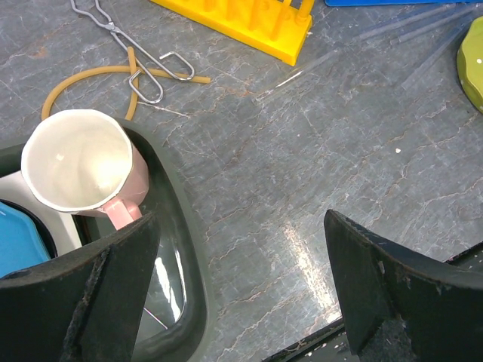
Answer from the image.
Input: If the photo were rotated a quarter turn clockwise, would the mug end up nearer the top or bottom?
Output: top
Input: Is nudging the mug to the left in the camera frame the way to close the gap between it and the gripper?
Output: no
